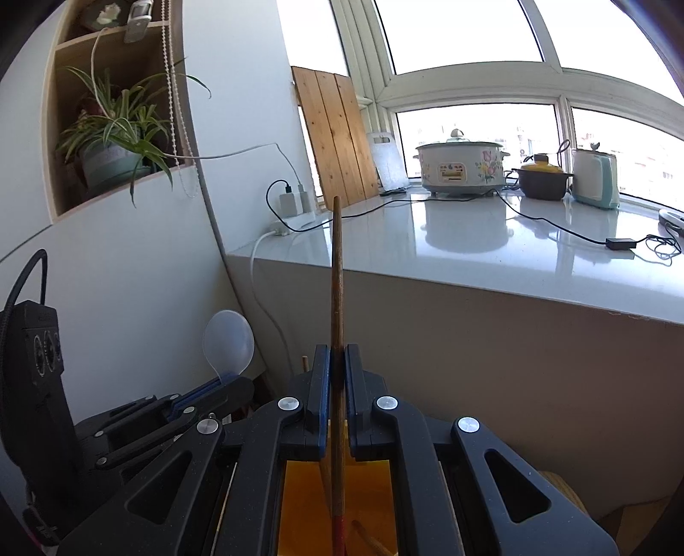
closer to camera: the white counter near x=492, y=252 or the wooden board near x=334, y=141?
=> Pretty sure it's the white counter.
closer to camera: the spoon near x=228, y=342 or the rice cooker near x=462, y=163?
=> Pretty sure it's the spoon.
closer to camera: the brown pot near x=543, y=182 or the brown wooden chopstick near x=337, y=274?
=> Pretty sure it's the brown wooden chopstick.
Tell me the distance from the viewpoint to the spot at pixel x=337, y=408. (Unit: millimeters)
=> 109 millimeters or so.
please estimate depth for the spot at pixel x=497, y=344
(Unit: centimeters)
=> Roughly 21.5 centimeters.
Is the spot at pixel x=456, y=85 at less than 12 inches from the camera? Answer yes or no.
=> no
